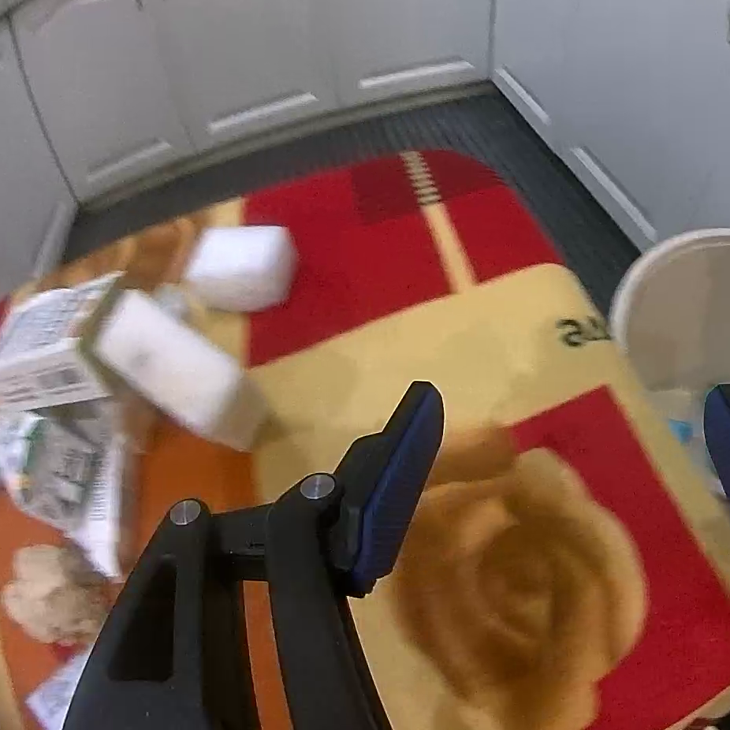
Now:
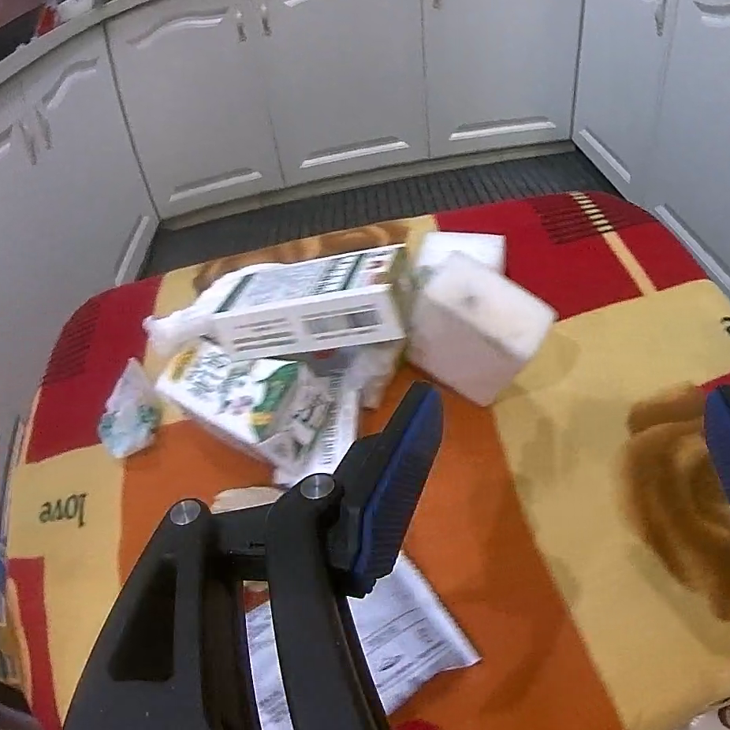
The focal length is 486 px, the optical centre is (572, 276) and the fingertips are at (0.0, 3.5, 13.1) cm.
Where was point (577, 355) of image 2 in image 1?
[356, 381]
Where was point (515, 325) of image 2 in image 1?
[186, 388]
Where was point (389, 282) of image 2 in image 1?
[82, 334]
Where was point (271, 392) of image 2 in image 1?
[28, 452]
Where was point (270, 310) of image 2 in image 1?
[9, 365]
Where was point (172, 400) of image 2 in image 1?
out of view
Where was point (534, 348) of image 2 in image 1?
[215, 413]
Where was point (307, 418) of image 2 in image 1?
[68, 474]
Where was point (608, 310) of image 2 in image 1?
[407, 315]
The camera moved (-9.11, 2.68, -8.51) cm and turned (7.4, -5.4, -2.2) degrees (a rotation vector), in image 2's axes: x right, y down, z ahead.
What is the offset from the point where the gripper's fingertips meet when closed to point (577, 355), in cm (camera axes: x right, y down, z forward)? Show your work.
In image 1: (356, 381)
Lens distortion: too large to triangulate
Depth ≈ 30.3 cm
Right of the camera = (x - centre x) × depth / focal length = (577 - 572) × 30.3 / 486 = 0.3 cm
Down from the camera = (y - centre y) × depth / focal length = (355 - 276) × 30.3 / 486 = 4.9 cm
Offset = (right, down, depth) - fingertips = (0.3, 4.9, 30.3) - (0.0, 3.5, 13.1) = (0.3, 1.4, 17.2) cm
Would the fingertips close on that exact spot? no
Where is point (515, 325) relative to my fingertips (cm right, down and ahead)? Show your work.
In image 1: (186, 388)
Lens distortion: too large to triangulate
Depth ≈ 21.0 cm
Right of the camera = (x - centre x) × depth / focal length = (515 - 572) × 21.0 / 486 = -2.5 cm
Down from the camera = (y - centre y) × depth / focal length = (325 - 276) × 21.0 / 486 = 2.1 cm
Offset = (right, down, depth) - fingertips = (-2.5, 2.1, 21.0) - (0.0, 3.5, 13.1) = (-2.5, -1.4, 7.9) cm
Would the fingertips close on that exact spot? no
